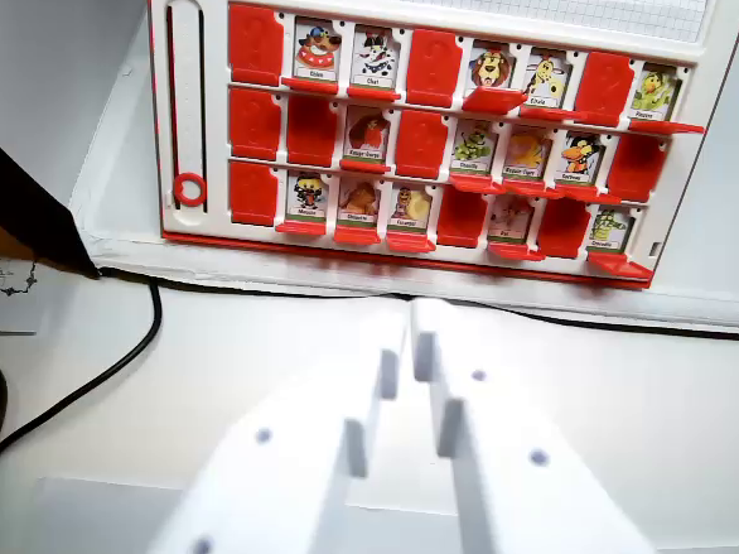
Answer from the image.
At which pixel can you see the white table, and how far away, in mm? x=662, y=399, 285 mm
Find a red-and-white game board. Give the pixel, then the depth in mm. x=188, y=59, 233 mm
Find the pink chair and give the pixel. Not in the image.
